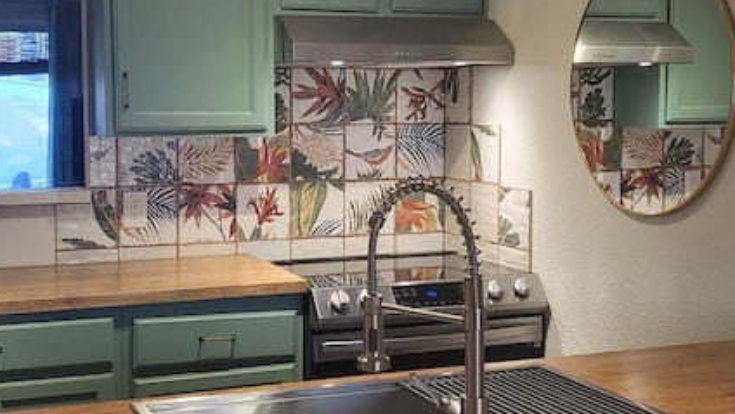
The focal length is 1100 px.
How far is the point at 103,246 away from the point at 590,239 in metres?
1.55

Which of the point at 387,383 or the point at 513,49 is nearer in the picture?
the point at 387,383

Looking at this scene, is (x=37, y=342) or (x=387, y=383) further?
(x=37, y=342)

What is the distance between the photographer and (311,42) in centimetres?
332

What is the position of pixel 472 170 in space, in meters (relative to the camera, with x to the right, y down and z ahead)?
(0.37, -0.13, 3.88)

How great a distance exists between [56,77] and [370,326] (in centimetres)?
204

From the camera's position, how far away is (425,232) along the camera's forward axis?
13.3 feet

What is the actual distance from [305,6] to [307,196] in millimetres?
715

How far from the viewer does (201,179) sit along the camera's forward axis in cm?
368

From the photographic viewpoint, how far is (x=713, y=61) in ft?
8.91

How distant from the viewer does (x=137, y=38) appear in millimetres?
3248

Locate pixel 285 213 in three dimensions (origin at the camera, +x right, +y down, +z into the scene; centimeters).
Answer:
(-29, 2, 381)

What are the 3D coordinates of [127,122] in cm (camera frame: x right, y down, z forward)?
(-72, -25, 326)

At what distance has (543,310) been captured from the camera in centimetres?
344

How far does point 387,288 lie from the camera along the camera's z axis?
329 cm

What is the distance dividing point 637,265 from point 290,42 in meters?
1.21

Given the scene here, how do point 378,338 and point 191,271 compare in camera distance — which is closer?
point 378,338

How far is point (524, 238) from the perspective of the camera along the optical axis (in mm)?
3552

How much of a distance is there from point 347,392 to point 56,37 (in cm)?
194

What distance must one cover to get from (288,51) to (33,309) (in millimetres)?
1083

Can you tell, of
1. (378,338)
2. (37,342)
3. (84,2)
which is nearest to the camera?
(378,338)

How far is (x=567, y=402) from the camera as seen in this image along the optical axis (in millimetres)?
2092

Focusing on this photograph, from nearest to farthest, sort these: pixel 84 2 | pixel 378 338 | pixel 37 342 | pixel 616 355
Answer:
pixel 378 338 < pixel 616 355 < pixel 37 342 < pixel 84 2
